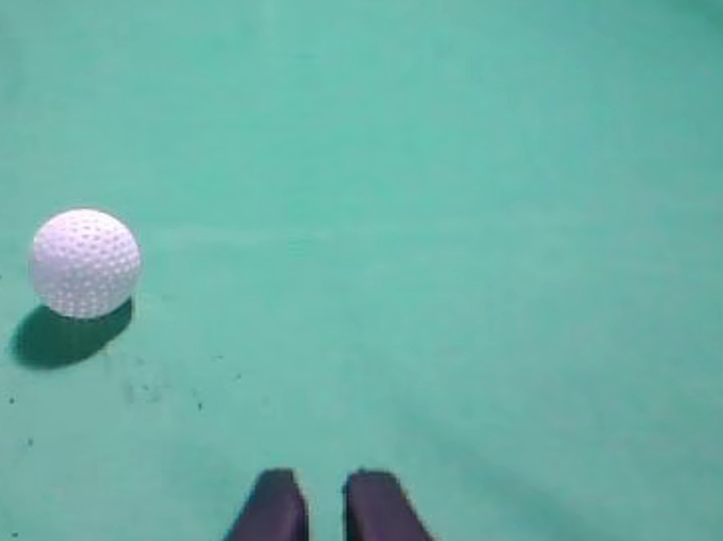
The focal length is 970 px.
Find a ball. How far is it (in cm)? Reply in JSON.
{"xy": [84, 261], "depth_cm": 34.1}
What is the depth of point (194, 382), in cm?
33.0
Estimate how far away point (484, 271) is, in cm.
35.7
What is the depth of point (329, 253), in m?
0.38
